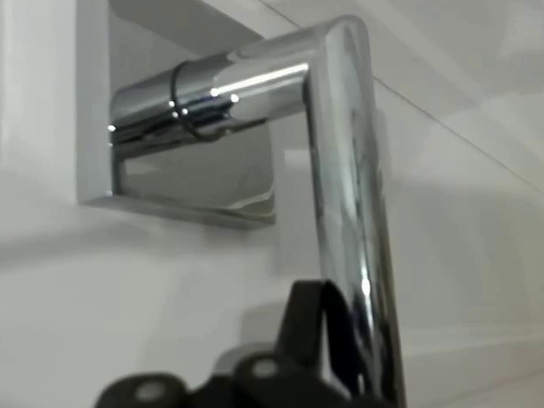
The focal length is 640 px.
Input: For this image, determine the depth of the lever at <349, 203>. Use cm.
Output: 15.8 cm.
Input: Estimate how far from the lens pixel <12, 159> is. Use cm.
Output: About 16.4 cm.
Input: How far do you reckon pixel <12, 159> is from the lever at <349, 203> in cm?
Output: Somewhere around 8.0 cm.
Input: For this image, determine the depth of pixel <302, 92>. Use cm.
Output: Estimated at 17.3 cm.
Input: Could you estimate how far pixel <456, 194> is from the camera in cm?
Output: About 42.2 cm from the camera.
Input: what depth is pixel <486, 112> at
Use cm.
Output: Pixel <486, 112> sits about 39.1 cm away.
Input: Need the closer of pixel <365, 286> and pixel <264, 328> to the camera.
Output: Pixel <365, 286> is the nearer one.
